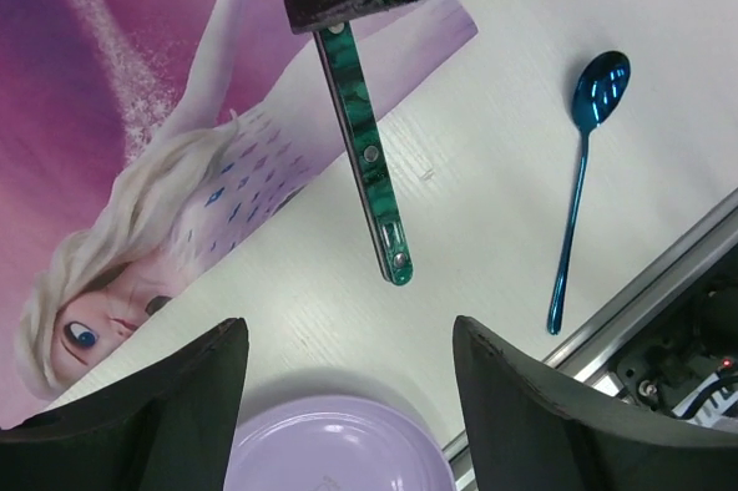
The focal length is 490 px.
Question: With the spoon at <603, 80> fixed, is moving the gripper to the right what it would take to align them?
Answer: Yes.

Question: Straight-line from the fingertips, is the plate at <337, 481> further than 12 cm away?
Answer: Yes.

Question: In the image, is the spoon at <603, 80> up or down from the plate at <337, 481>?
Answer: Up.

